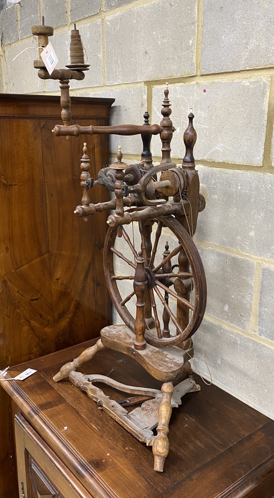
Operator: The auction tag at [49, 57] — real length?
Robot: 7 cm
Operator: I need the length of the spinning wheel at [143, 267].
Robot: 103 cm
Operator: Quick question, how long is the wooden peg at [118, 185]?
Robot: 18 cm
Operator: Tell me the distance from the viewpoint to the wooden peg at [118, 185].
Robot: 121 cm
